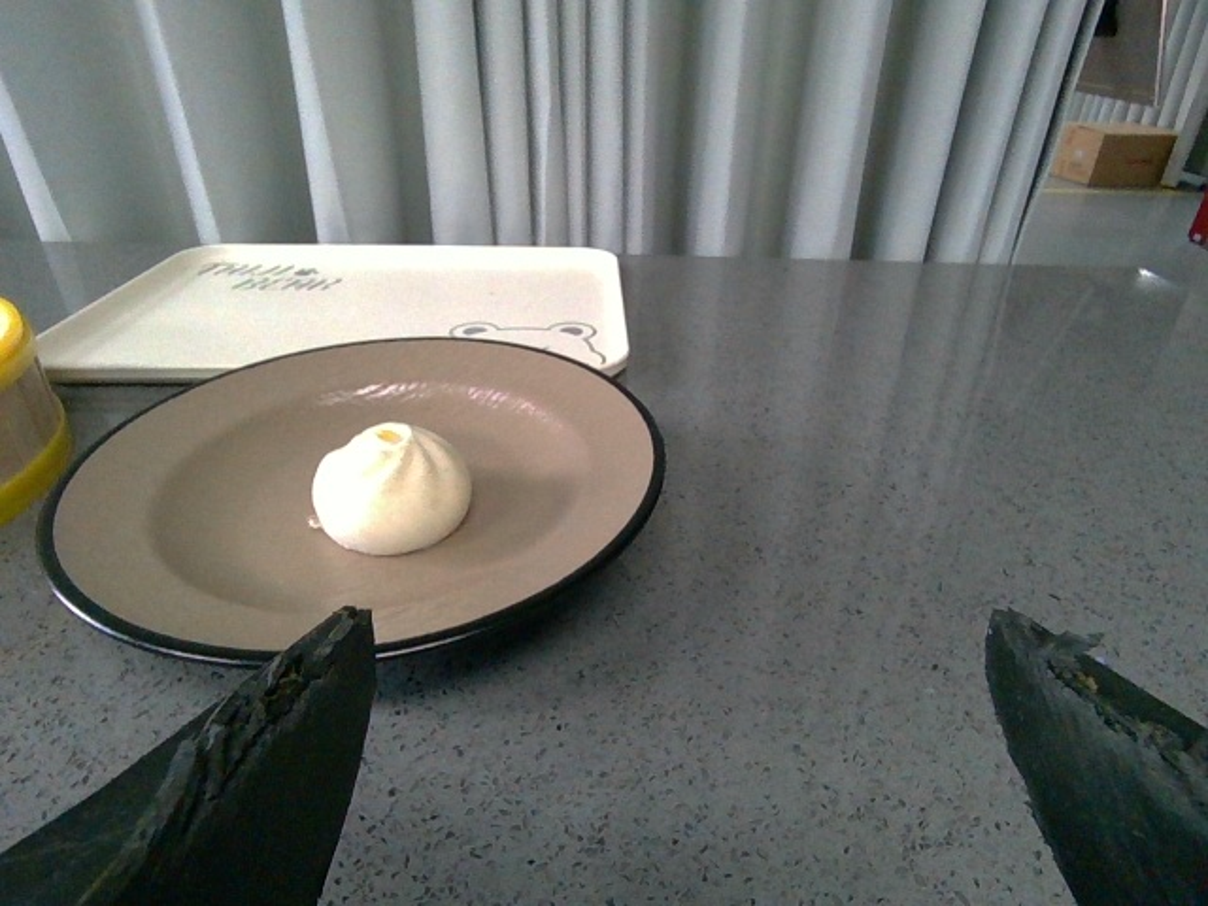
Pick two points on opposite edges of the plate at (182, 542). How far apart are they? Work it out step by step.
Actual size: about 21.2 cm
Edges: (40, 517), (660, 483)
Size in pixels = sqrt((660 - 40)^2 + (517 - 483)^2) = 621 px
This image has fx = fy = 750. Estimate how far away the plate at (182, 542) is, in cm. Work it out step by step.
Distance = focal length * actual size / size in pixels = 750 * 21.2 / 621 = 25.6 cm
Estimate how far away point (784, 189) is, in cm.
72.4
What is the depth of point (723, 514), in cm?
34.4
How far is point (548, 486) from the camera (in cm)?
30.9
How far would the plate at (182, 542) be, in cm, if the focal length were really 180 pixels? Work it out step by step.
Distance = focal length * actual size / size in pixels = 180 * 21.2 / 621 = 6.1 cm
